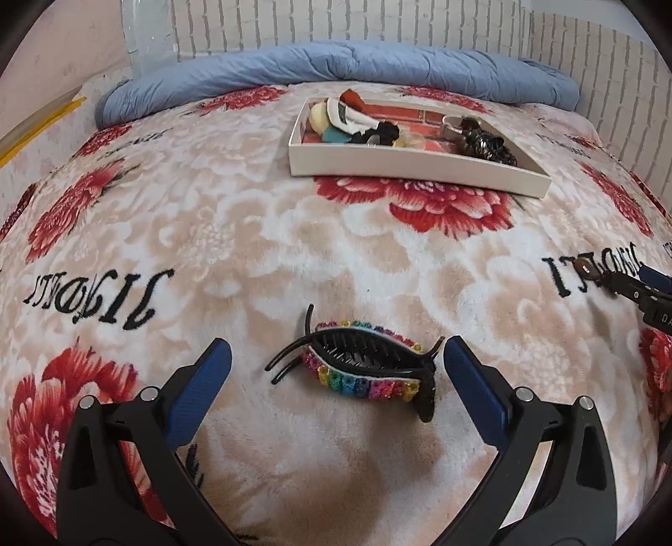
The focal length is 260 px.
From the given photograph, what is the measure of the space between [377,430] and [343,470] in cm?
2.6

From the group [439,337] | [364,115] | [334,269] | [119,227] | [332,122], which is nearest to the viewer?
[439,337]

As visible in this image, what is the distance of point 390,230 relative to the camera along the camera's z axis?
203 mm

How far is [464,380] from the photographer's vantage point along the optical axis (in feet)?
0.281

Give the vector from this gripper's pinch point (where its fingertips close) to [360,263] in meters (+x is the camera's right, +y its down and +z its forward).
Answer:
(0.018, -0.037, 0.049)

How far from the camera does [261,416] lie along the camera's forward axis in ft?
0.361

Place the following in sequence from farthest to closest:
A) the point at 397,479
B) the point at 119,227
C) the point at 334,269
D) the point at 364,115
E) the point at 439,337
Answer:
the point at 364,115 > the point at 119,227 > the point at 334,269 > the point at 439,337 > the point at 397,479

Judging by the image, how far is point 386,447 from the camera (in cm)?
9.9

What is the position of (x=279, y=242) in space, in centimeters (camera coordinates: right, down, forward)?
(-4.3, -1.9, 19.3)

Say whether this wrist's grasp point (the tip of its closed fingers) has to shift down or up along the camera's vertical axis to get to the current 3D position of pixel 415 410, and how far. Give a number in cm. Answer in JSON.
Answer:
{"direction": "down", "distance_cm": 3.6}

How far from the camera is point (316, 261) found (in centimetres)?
18.1

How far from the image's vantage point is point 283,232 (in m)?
0.201

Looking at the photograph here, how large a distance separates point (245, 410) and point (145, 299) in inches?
4.54

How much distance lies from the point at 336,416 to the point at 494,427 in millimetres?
76

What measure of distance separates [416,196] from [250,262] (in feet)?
0.540

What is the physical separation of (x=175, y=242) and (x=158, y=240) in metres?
0.022

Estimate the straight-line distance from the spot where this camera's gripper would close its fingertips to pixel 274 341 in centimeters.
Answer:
3.6

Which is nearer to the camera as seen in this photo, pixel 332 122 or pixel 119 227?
pixel 119 227

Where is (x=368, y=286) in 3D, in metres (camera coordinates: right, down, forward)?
(0.021, 0.012, 0.166)

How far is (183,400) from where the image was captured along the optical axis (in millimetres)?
65

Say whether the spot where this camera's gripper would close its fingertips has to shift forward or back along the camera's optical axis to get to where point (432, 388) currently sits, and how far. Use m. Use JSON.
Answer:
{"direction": "back", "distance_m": 0.030}

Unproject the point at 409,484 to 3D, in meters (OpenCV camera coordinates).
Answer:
(0.034, 0.099, 0.084)

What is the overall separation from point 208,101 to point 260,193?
2.095 ft

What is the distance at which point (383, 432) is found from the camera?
10.5cm

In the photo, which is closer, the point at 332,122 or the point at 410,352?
the point at 410,352

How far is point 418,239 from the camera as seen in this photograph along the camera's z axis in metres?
0.196

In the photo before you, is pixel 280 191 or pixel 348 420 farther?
pixel 280 191
